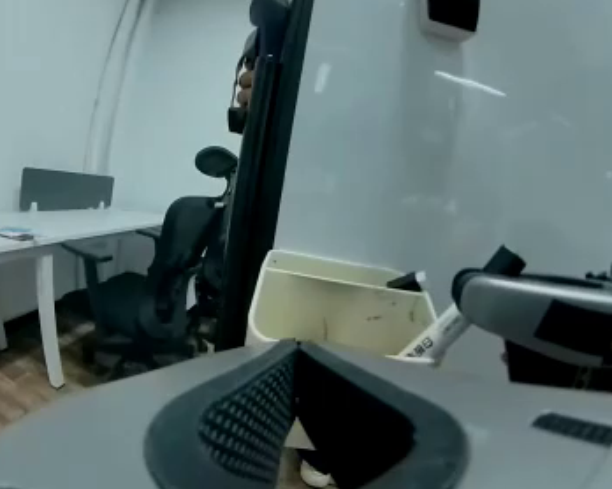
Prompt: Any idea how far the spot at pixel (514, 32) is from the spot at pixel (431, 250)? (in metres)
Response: 0.264 metres.

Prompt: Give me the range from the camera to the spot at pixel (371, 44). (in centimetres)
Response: 20.1 centimetres.

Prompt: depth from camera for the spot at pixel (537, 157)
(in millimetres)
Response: 223 millimetres.

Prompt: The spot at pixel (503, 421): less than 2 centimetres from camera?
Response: No.

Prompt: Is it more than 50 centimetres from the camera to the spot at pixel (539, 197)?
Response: No.

